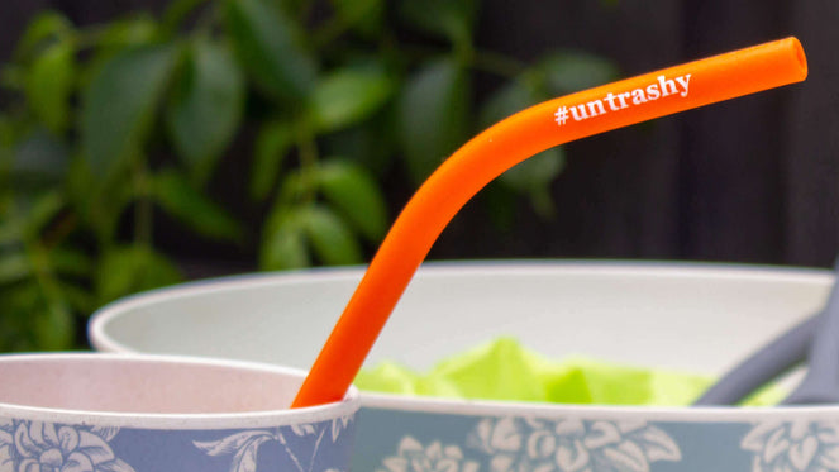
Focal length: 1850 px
[INFO] distance from the cup rim at pixel 122,415 to the orange silicone straw at pixel 513,152: 9 centimeters
